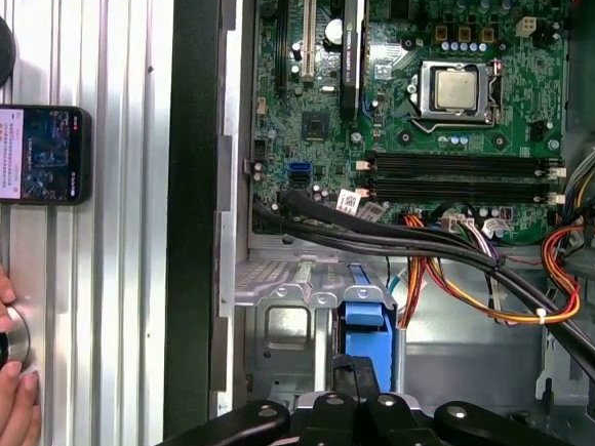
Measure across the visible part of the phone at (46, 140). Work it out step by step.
Actual size ≈ 7.9 cm
Edge pixels: (46, 106), (46, 204)
Size in the image = 204 − 106 = 98 px
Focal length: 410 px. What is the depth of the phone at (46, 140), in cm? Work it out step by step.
Depth = focal length × actual size ÷ size in the image = 410 × 7.9 ÷ 98 = 33.1 cm
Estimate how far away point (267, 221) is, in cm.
28.5
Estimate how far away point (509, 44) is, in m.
0.319
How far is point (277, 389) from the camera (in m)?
0.333
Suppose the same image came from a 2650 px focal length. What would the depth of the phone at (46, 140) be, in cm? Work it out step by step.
Depth = focal length × actual size ÷ size in the image = 2650 × 7.9 ÷ 98 = 213.6 cm
